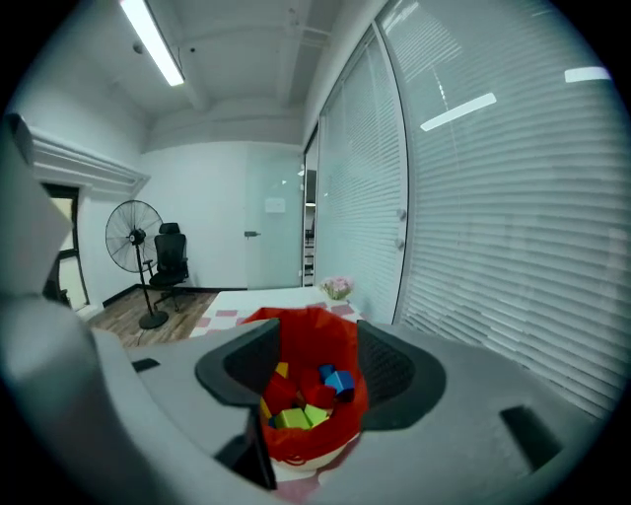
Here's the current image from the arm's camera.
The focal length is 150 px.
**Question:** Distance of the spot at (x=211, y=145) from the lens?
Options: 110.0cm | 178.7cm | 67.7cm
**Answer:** 178.7cm

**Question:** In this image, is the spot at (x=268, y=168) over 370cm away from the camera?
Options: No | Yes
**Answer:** No

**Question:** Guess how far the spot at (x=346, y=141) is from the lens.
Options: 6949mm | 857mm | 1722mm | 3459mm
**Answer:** 857mm

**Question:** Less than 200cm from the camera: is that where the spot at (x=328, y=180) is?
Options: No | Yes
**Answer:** Yes

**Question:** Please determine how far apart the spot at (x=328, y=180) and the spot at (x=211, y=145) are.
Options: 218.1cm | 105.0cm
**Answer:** 218.1cm

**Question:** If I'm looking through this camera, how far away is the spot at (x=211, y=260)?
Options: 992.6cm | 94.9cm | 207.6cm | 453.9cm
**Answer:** 207.6cm

